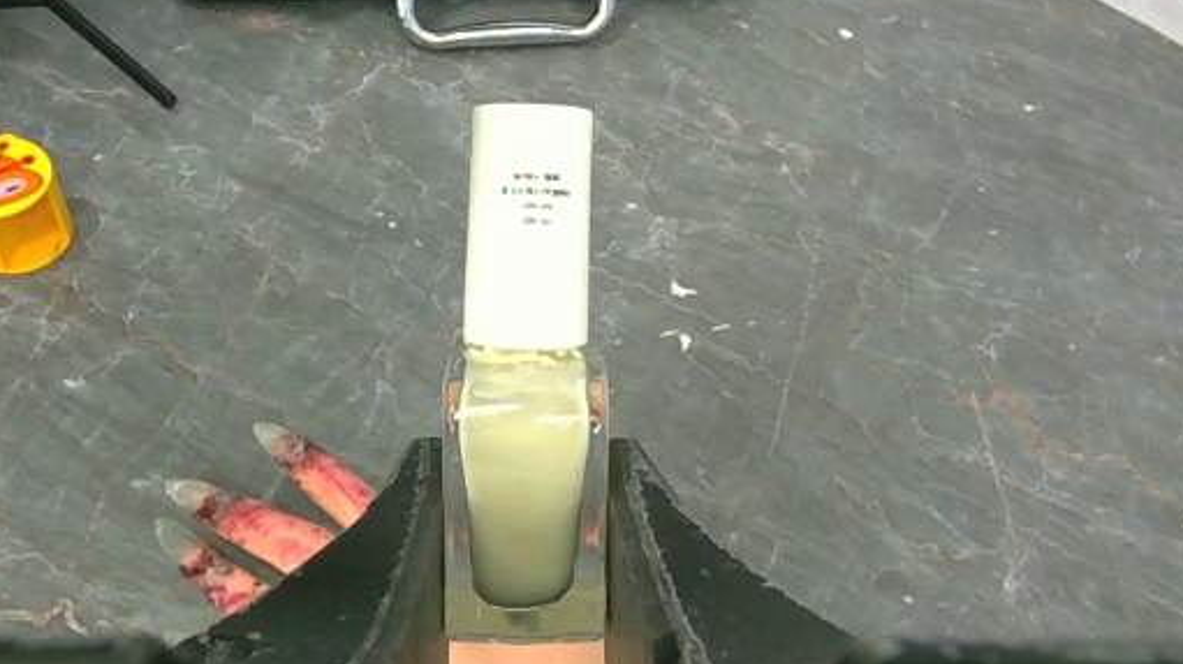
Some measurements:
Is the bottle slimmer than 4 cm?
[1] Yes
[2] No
[1]
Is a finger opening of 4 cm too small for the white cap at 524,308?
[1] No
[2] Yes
[1]
